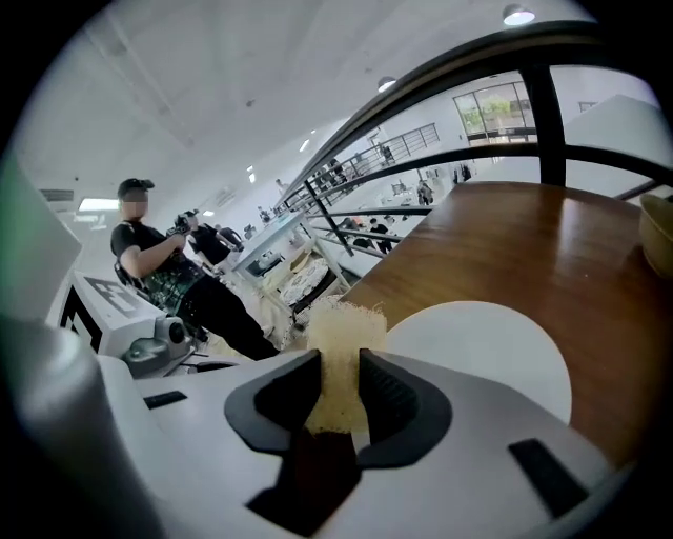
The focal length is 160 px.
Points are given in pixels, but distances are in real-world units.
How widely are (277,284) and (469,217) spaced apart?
71.1cm

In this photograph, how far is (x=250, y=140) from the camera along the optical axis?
2.776 metres

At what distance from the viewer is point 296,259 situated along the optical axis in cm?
74.1

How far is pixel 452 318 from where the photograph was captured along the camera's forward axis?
0.118 meters

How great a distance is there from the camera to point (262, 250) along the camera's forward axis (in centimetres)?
134.7

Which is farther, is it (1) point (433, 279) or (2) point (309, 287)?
(2) point (309, 287)

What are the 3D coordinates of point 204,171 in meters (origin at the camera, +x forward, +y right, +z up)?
(2.720, -3.217, 2.401)

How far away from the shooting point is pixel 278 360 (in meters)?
0.084

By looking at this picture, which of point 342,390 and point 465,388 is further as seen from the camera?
point 342,390

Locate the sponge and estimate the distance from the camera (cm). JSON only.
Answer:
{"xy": [339, 347], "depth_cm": 10.6}

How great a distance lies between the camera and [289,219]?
145.8 centimetres

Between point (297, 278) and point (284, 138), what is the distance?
159.87 inches

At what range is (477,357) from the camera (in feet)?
0.282

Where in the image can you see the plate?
(484, 347)

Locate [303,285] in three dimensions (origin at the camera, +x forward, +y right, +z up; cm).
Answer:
(95.6, -22.4, -8.4)

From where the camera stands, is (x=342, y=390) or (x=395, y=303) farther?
(x=395, y=303)

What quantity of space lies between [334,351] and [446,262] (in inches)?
6.20

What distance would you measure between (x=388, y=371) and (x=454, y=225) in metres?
0.230

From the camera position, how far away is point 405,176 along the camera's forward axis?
452.9cm
